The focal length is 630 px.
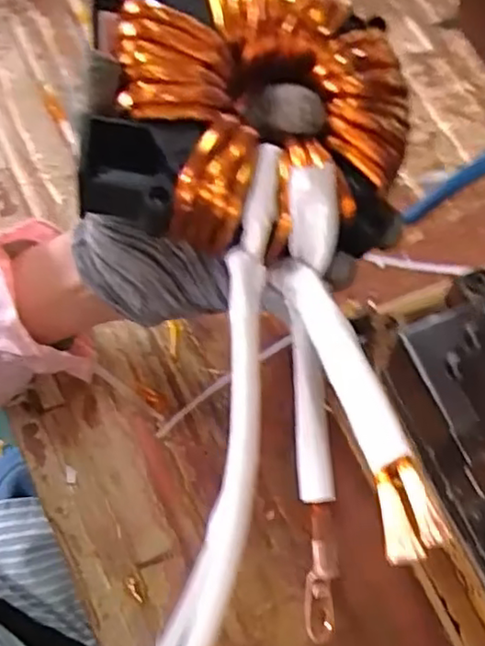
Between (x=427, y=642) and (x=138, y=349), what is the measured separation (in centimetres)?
25.6

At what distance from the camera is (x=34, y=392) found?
1.337 ft

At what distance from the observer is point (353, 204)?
27.2cm

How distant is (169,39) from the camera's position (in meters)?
0.270

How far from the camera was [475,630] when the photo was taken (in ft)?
1.024

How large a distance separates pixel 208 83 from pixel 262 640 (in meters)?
0.274

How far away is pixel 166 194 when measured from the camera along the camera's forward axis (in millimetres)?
262

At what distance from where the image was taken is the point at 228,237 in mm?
268

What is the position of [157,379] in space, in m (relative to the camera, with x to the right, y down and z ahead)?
(-0.055, 0.041, 0.414)

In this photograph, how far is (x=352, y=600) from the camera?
343 mm

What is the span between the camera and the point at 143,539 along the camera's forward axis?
35.7 centimetres

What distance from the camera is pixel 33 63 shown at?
0.560 metres

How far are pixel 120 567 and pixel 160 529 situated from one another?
1.25 inches

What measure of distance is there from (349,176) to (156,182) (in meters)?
0.078

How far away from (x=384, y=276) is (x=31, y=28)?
0.354m

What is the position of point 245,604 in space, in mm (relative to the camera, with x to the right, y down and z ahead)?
(2, 160, 334)

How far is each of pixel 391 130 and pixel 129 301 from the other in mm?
151

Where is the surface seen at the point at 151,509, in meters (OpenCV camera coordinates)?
(-0.055, 0.114, 0.368)
